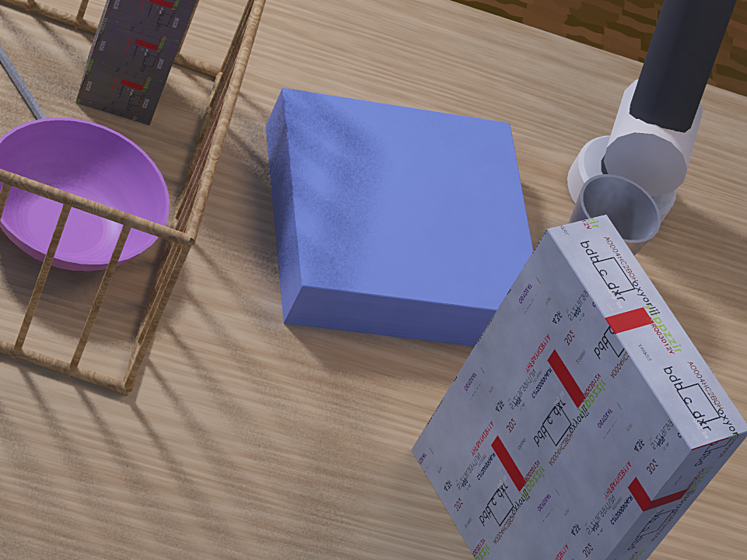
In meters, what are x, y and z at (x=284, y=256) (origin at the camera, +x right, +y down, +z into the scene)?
(-0.078, -0.021, 1.904)

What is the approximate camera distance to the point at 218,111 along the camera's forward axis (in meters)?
1.863

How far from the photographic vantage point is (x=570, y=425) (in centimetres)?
164.6

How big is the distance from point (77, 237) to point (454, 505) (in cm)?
39.4

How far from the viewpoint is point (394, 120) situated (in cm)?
200.0

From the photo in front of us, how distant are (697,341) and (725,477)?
151 mm

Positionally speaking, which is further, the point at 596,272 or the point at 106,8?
the point at 106,8

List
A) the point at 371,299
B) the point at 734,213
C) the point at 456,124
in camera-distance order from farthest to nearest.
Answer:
the point at 734,213 → the point at 456,124 → the point at 371,299

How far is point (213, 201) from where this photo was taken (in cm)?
194.2

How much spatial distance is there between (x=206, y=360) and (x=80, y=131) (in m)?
0.233

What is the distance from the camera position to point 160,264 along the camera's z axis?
1.865 meters

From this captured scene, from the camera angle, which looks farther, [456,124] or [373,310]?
[456,124]

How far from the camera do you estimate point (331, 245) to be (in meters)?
1.880

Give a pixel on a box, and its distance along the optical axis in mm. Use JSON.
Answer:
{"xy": [394, 217], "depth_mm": 1924}

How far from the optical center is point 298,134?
1948 millimetres

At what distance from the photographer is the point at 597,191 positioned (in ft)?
6.600

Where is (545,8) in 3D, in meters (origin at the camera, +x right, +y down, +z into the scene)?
(0.257, -0.406, 3.254)

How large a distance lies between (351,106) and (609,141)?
242 mm
